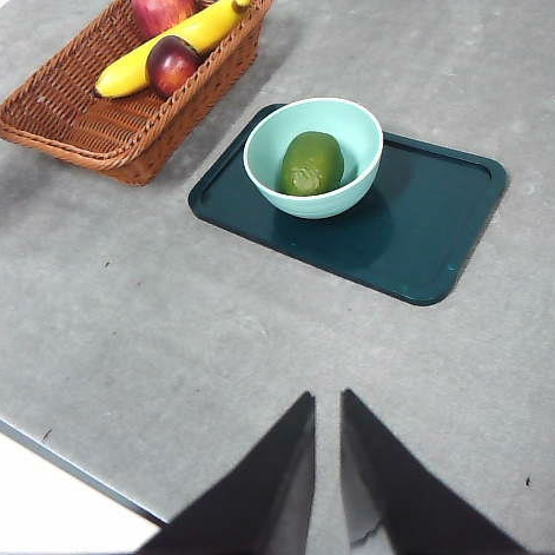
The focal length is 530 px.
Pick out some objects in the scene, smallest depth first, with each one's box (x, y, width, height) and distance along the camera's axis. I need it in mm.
- green avocado: [279, 131, 65, 66], 450 mm
- dark green tray: [189, 105, 317, 200], 465 mm
- light turquoise bowl: [243, 98, 140, 121], 467 mm
- red apple: [146, 35, 57, 63], 539 mm
- yellow banana: [95, 0, 156, 98], 568 mm

